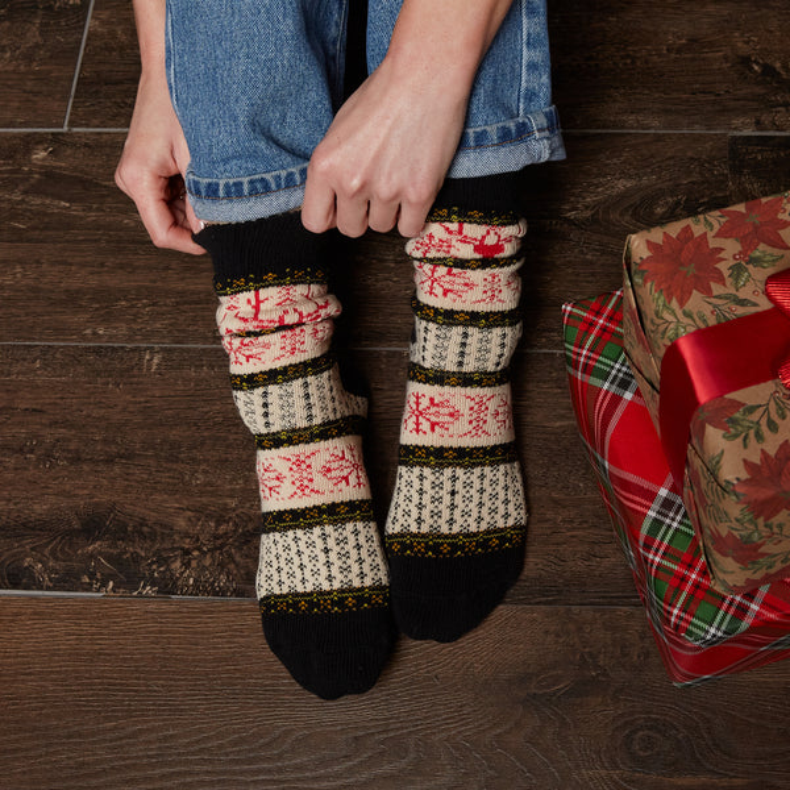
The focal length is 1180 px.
Input: Estimate depth: the knitted sock at (303, 460). [mm]
Output: 839
Input: Pixel (778, 497) is how far from the knitted sock at (303, 460), in mm?
Output: 335
Input: Could you check if pixel (561, 55) is closer to the camera than 700 mm?
Output: No.
